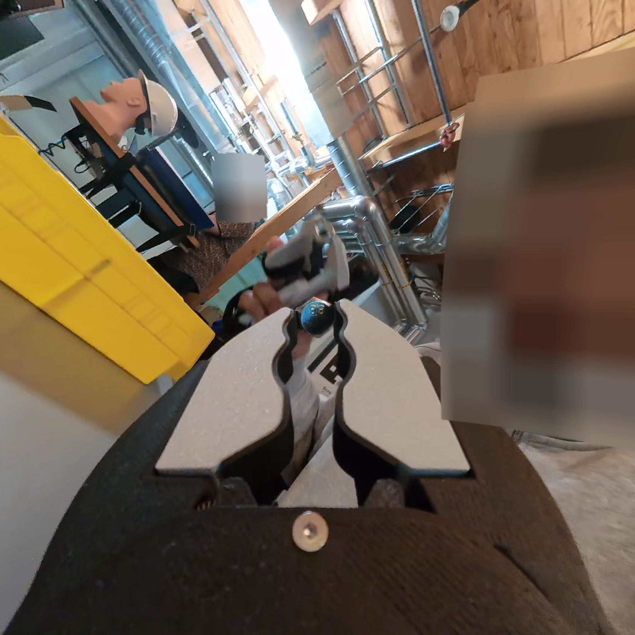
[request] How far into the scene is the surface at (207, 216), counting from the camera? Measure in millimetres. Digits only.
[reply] 1657
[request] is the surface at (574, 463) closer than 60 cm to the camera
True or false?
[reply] True.
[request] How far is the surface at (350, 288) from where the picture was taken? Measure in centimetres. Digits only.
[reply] 37.3
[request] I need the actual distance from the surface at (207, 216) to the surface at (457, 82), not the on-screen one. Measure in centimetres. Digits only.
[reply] 227.3
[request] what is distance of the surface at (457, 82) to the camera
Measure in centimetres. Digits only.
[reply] 242.9
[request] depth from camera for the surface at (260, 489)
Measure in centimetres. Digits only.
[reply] 34.7
